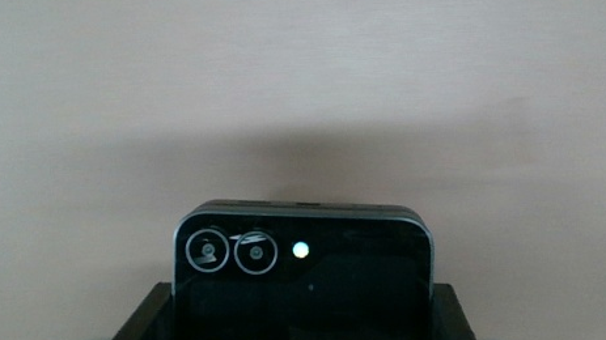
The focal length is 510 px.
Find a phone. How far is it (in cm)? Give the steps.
Location: (303, 298)
Edge pixels: (174, 309), (428, 312)
Size in the image = sqrt((428 - 174)**2 + (312 - 309)**2) = 254 px
True size ~ 6.8 cm
Depth = focal length * true size / size in the image = 510 * 6.8 / 254 = 13.7 cm
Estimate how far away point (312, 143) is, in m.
0.218
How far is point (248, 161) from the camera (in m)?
0.219
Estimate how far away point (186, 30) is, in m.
0.216
